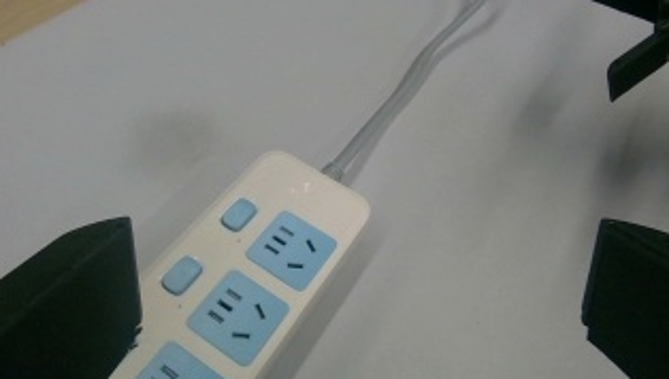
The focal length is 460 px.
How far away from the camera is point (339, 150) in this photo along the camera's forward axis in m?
0.311

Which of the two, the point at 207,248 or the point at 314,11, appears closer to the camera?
the point at 207,248

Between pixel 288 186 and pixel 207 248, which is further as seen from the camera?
pixel 288 186

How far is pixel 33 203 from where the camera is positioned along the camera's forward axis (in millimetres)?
254

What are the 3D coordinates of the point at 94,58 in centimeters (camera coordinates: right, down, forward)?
(-17.4, -9.5, 33.0)

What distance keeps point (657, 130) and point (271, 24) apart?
1.033 feet

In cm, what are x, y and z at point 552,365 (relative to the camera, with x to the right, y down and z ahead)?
(11.4, 9.2, 24.2)

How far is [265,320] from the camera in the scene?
8.02 inches

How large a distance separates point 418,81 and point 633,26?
0.247m

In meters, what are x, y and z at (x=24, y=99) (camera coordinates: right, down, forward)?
(-0.206, -0.060, 0.299)

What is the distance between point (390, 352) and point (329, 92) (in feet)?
0.626

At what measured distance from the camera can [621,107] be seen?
1.241 ft

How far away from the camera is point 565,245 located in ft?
0.950

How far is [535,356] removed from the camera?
0.244 meters

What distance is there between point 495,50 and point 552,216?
0.551 feet

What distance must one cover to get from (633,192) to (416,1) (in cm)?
24.2

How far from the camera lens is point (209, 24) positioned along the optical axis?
0.370m

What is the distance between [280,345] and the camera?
7.91 inches

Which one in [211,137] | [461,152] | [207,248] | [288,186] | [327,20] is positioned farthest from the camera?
[327,20]

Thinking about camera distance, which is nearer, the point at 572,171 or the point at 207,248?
the point at 207,248

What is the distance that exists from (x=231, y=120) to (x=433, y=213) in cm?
14.7

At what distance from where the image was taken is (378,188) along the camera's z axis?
29.5 cm

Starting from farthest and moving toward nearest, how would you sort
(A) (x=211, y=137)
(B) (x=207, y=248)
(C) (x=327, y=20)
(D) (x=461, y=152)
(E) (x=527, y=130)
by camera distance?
(C) (x=327, y=20) → (E) (x=527, y=130) → (D) (x=461, y=152) → (A) (x=211, y=137) → (B) (x=207, y=248)
